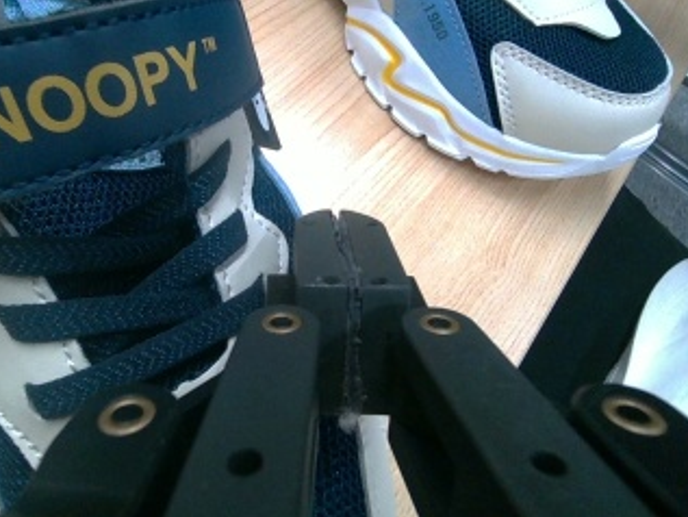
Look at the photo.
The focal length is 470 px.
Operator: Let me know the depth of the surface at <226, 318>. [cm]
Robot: The surface at <226, 318> sits about 8.1 centimetres away.
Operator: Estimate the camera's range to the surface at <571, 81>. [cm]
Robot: I'd say 16.0 centimetres.
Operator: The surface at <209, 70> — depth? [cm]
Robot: Roughly 7.6 centimetres from the viewpoint.
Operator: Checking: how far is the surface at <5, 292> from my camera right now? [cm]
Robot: It's about 7.4 centimetres away.
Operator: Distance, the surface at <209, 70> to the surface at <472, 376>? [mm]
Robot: Around 62 millimetres.
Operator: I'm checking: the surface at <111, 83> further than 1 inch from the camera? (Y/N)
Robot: Y
